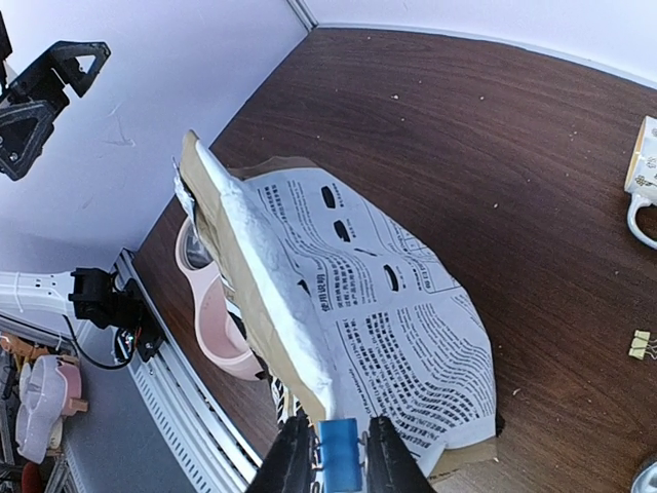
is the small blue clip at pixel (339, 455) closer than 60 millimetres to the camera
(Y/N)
N
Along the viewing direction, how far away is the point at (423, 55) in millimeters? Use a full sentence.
The image puts the point at (423, 55) at a depth of 528 millimetres.
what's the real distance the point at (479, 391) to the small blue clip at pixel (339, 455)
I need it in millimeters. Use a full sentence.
The Euclidean distance from the point at (479, 391) to the small blue clip at pixel (339, 455) measures 96 millimetres.
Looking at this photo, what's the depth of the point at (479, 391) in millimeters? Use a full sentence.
The point at (479, 391) appears at a camera distance of 155 millimetres.
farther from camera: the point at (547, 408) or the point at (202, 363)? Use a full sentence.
Of the point at (547, 408) and the point at (202, 363), the one farther from the camera is the point at (202, 363).
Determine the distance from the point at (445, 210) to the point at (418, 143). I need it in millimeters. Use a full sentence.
The actual distance between the point at (445, 210) and the point at (418, 143) is close to 115 millimetres.
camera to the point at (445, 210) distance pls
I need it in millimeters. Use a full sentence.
By my estimate, the point at (445, 210) is 399 millimetres from the camera.
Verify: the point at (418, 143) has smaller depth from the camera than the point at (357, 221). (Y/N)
N
